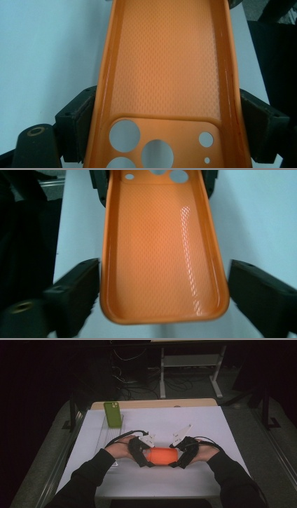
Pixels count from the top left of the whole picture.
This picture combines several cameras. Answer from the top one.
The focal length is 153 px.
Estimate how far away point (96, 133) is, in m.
0.075
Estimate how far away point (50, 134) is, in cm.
5.8
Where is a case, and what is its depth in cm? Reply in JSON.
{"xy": [164, 63], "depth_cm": 8.9}
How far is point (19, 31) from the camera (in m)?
0.196
